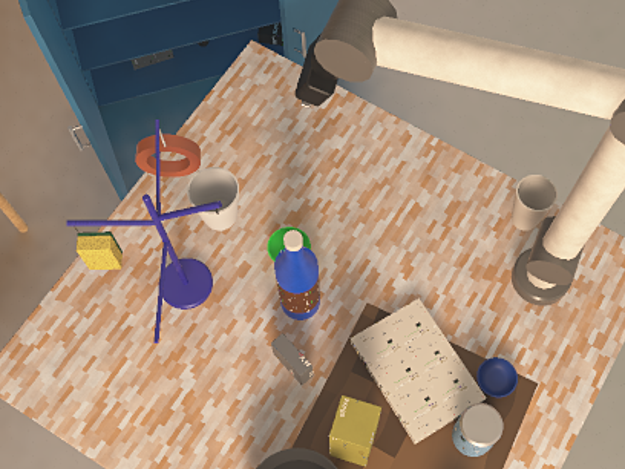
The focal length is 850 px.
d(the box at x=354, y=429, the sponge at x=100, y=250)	51 cm
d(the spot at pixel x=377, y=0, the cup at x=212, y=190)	47 cm
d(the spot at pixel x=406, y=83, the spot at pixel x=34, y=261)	127 cm
